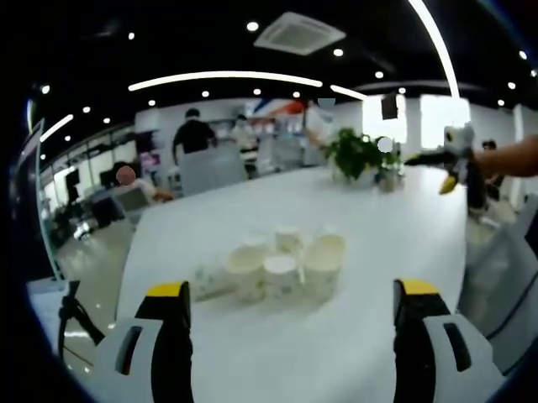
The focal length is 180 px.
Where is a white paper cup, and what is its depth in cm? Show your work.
Pixel: (282, 283)
Edge pixels: (264, 277), (298, 276)
Span in the image = sqrt((298 - 264)^2 + (277 - 276)^2) = 34 px
True span ≈ 5.2 cm
Depth = focal length * true span / span in the image = 180 * 5.2 / 34 = 27.5 cm
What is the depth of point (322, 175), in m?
1.184
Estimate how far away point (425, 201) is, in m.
0.643
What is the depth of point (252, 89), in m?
4.472
